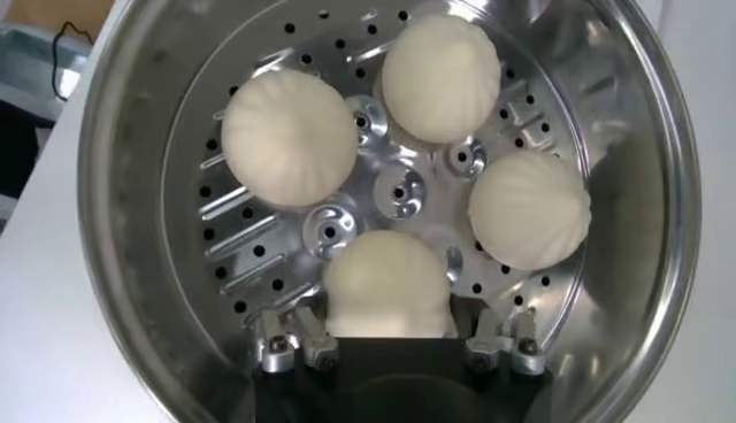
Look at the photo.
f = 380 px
<question>Camera-to-bun at (388,284) range?
a: 15.8 centimetres
b: 23.2 centimetres</question>
<answer>b</answer>
<question>Which is farther out, the surface at (359,91) or the surface at (45,162)?
a: the surface at (45,162)
b: the surface at (359,91)</question>
<answer>a</answer>
<question>Could you estimate how far the surface at (353,218) is from the camera?
a: 23.5 centimetres
b: 11.4 centimetres</question>
<answer>a</answer>
<question>Depth to the surface at (358,366), please.
a: 14.7 centimetres
b: 4.9 centimetres
c: 8.5 centimetres
d: 25.5 centimetres</question>
<answer>a</answer>
